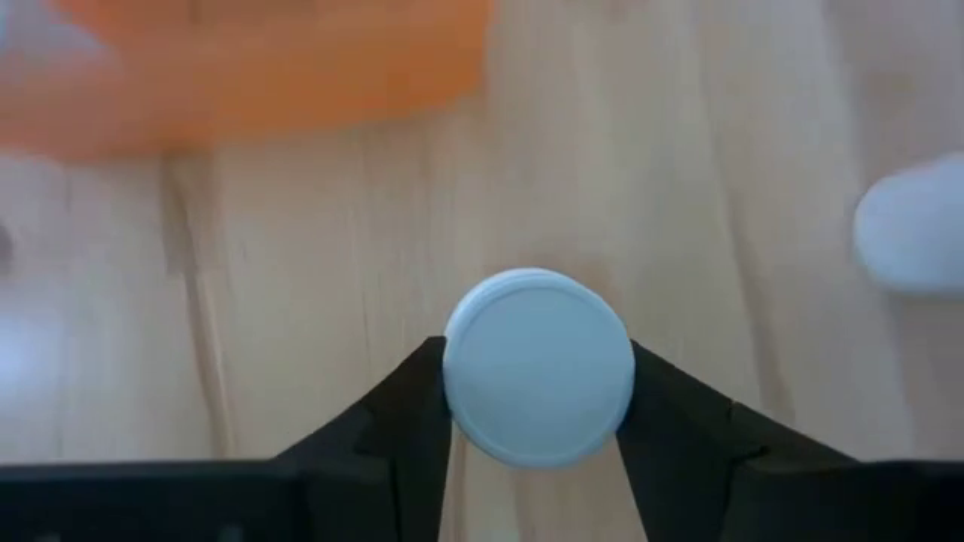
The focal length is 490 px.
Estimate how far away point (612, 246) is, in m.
0.169
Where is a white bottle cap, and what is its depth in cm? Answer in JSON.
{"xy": [539, 363], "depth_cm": 8.9}
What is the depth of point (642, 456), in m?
0.086
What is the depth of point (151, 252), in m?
0.178
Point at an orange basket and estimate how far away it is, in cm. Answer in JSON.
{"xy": [208, 73], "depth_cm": 18.0}
